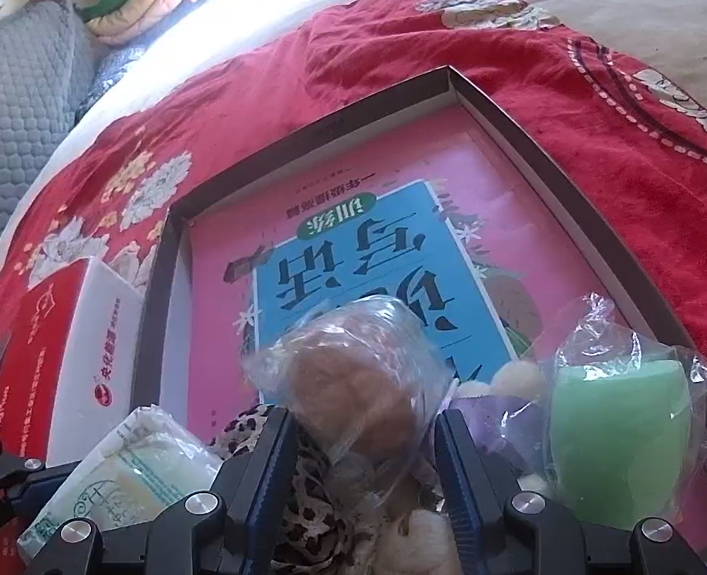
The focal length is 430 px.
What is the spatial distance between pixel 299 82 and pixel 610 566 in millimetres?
455

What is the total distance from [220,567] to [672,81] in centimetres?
33.6

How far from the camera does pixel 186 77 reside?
689 mm

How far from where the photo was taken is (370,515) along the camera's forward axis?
0.116 m

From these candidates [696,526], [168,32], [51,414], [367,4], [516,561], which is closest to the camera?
[516,561]

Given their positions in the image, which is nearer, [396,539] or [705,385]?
[705,385]

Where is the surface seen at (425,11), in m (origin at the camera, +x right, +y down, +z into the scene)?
(0.080, -0.320, 0.425)

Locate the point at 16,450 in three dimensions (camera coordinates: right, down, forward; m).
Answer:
(-0.145, 0.067, 0.134)

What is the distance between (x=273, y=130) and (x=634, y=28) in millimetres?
336

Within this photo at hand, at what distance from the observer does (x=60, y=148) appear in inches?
37.37

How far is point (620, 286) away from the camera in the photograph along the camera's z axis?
5.71 inches

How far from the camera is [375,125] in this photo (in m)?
0.280

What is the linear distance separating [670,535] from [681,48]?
0.345 metres

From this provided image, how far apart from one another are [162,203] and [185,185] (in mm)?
29

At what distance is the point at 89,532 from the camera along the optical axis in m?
0.063

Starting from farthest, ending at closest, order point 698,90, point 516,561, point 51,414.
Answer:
point 698,90 → point 51,414 → point 516,561

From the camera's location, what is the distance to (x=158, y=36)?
1.451 meters

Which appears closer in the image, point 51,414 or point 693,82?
point 51,414

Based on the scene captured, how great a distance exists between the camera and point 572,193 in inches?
6.37

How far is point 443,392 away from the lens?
0.133 m

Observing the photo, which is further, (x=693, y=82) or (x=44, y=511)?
(x=693, y=82)

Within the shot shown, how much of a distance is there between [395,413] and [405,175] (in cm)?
16.6

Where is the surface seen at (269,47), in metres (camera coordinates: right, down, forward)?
(-0.124, -0.349, 0.557)
